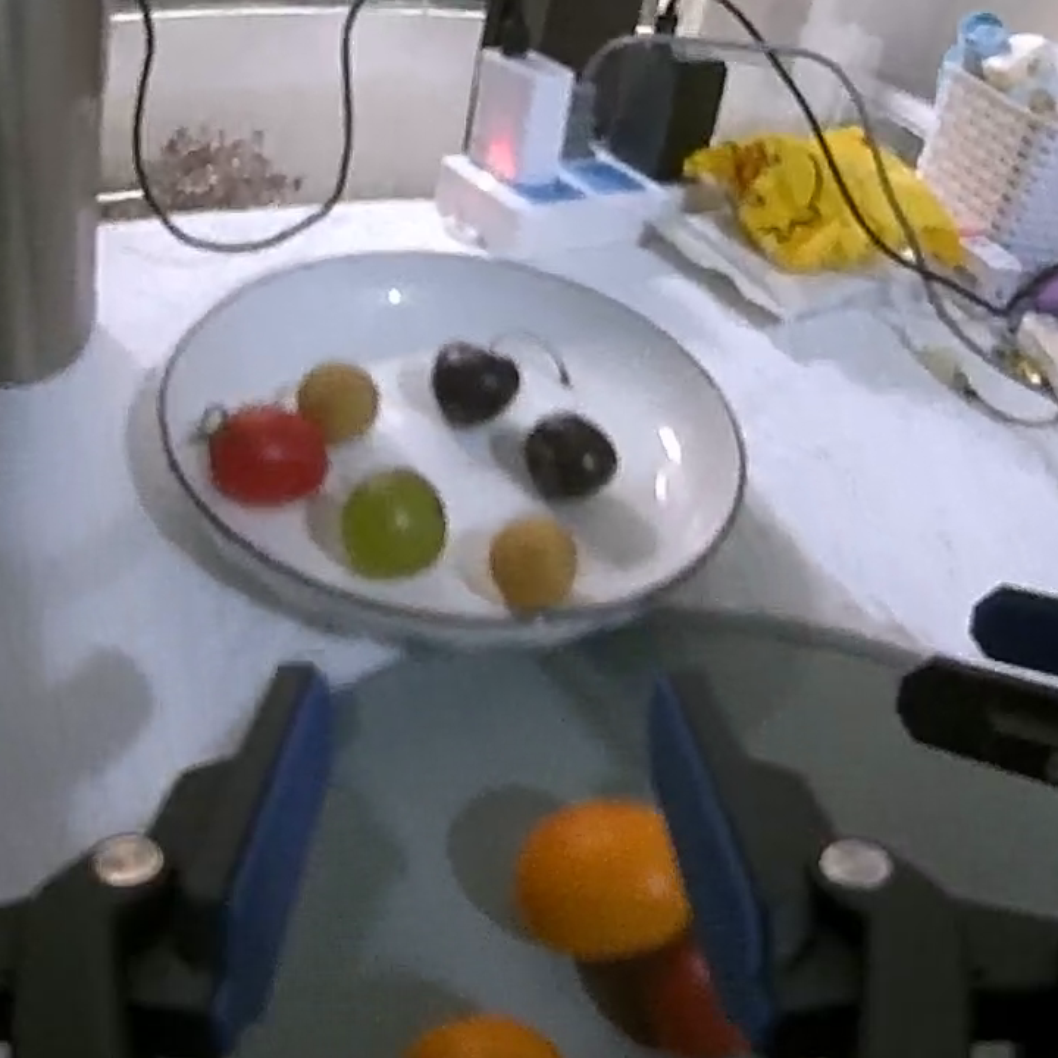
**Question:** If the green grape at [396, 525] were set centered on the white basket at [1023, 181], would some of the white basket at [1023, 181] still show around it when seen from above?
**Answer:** yes

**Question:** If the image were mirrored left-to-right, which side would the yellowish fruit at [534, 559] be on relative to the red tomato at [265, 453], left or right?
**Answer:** left

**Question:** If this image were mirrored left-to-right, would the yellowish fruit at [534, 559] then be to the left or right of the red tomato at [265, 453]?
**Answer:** left

